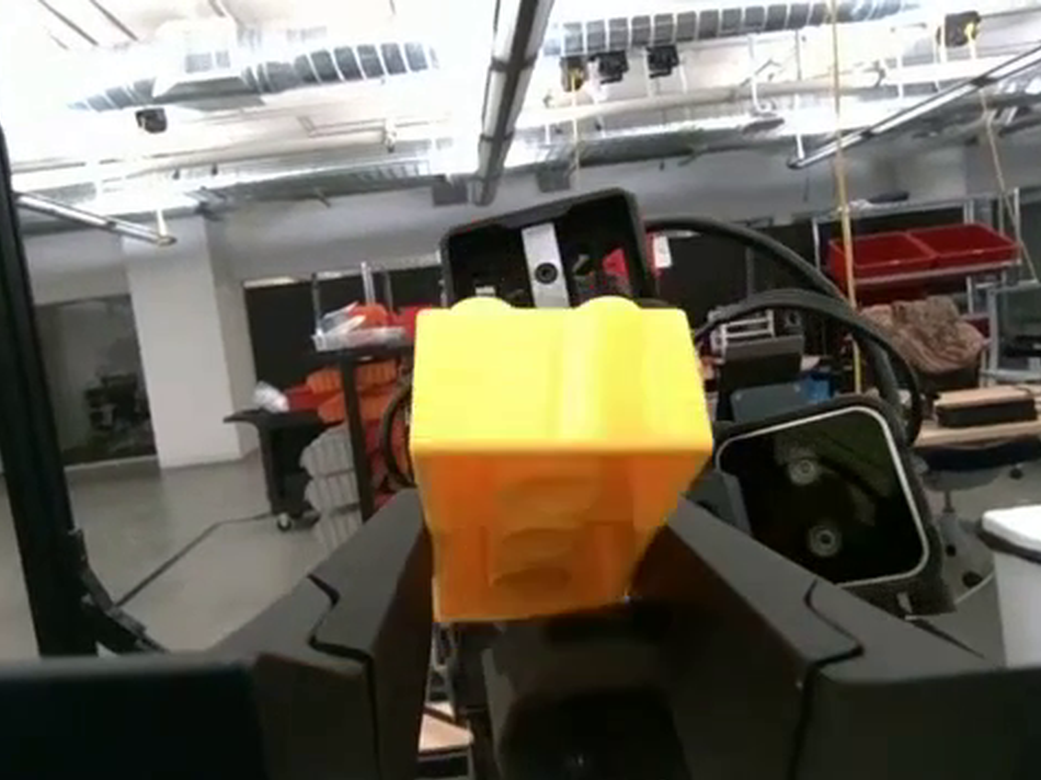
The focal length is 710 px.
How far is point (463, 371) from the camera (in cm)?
8.4
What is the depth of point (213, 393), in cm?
542.7
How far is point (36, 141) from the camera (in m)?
4.020
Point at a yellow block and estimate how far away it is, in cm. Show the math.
Location: (562, 423)
Edges: (413, 461), (709, 451)
Span in the image = sqrt((709 - 413)^2 + (461 - 451)^2) = 296 px
Real span: about 3.3 cm
Distance = focal length * real span / span in the image = 710 * 3.3 / 296 = 7.9 cm
